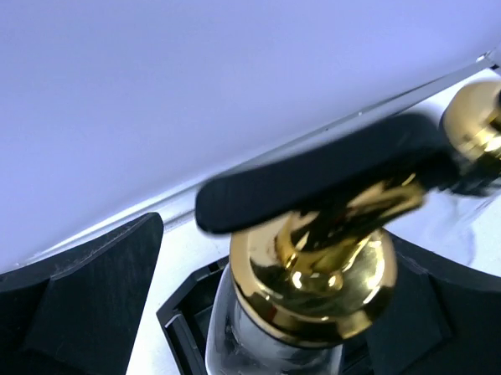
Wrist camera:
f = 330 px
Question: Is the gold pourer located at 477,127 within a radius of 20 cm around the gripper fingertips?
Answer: Yes.

